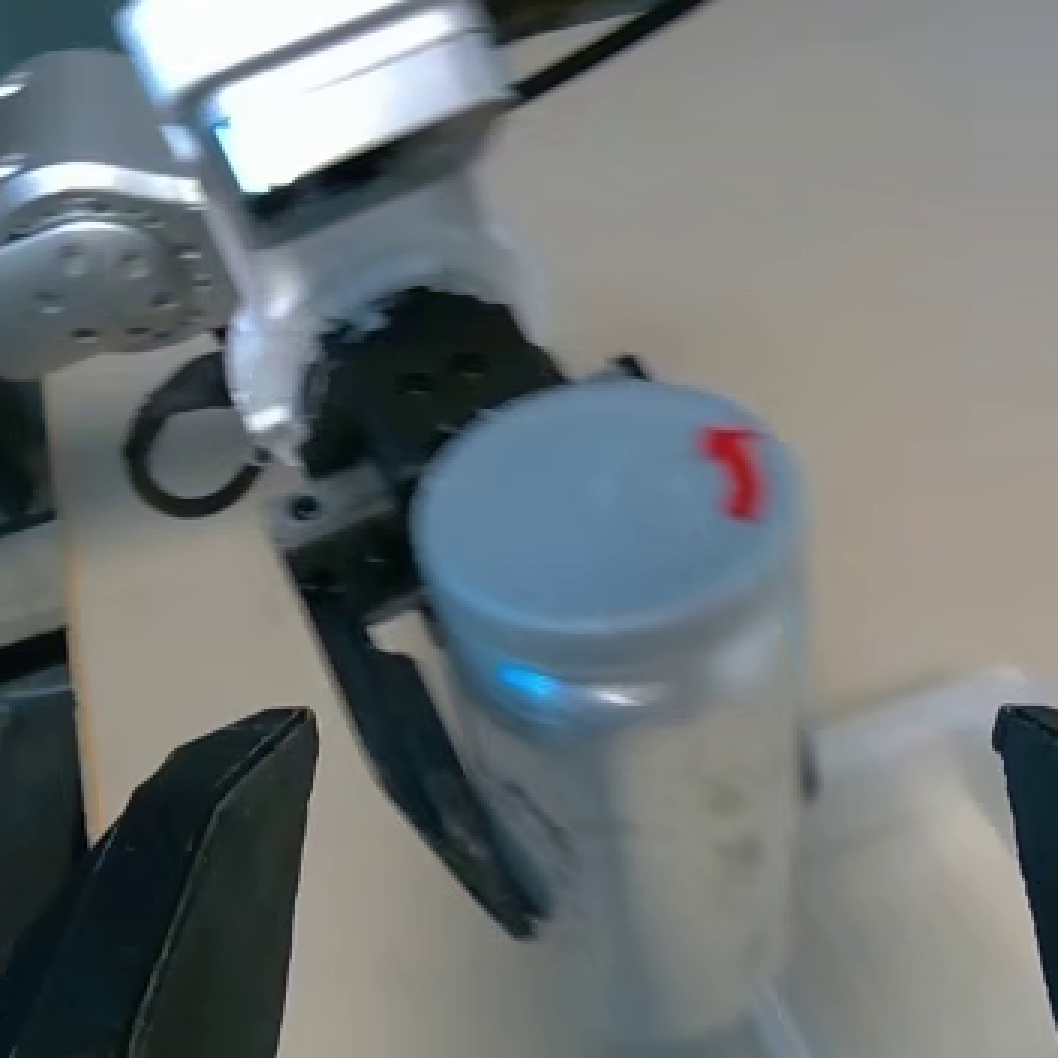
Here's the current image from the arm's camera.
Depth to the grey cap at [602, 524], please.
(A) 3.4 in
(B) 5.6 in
(B)
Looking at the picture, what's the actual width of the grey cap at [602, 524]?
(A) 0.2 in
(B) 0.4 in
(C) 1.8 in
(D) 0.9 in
(C)
